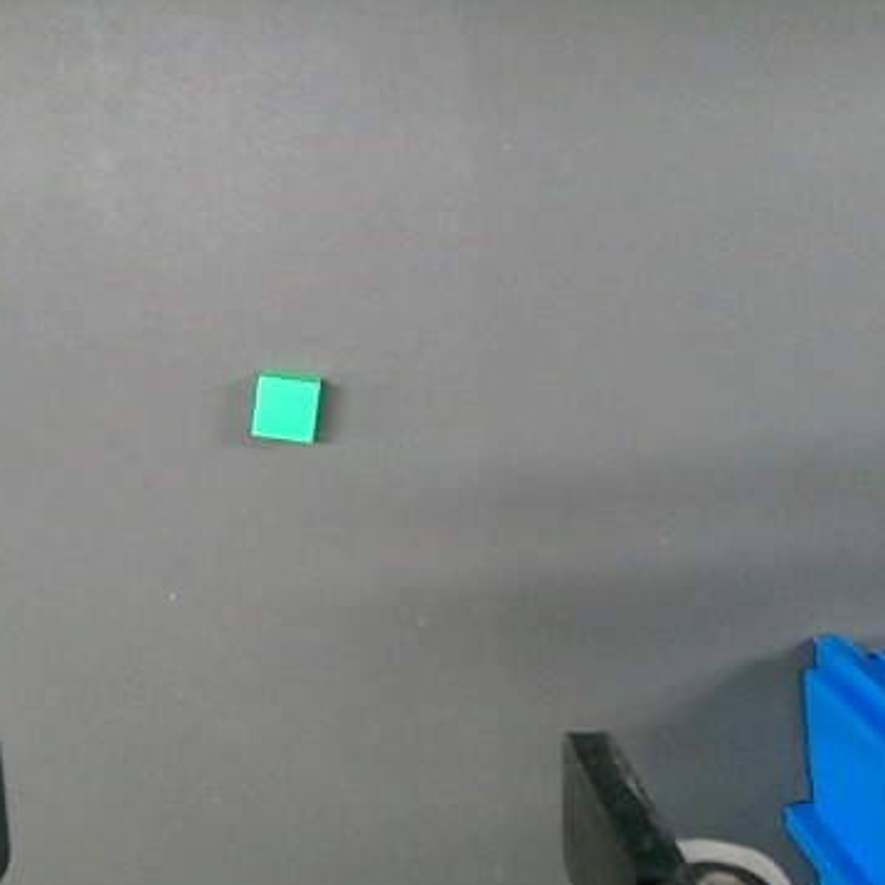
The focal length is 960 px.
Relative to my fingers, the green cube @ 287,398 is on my left.
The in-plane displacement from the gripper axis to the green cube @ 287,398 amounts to 2.5 cm left and 5.2 cm up.
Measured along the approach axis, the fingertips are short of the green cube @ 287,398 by 39.0 cm.
